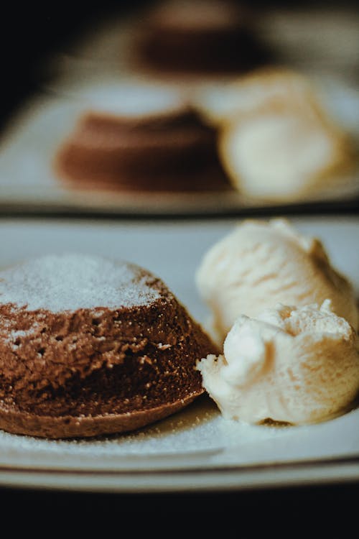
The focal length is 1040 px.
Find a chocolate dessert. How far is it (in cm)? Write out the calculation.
Position in the image: (142, 152)
Endpoints: (59, 151), (217, 155)
Size in pixels = sqrt((217 - 59)^2 + (155 - 151)^2) = 158 px
Actual size ≈ 7.4 cm
Distance = focal length * actual size / size in pixels = 1040 * 7.4 / 158 = 48.7 cm
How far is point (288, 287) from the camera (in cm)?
32.6
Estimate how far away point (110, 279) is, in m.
0.316
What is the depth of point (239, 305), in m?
0.331
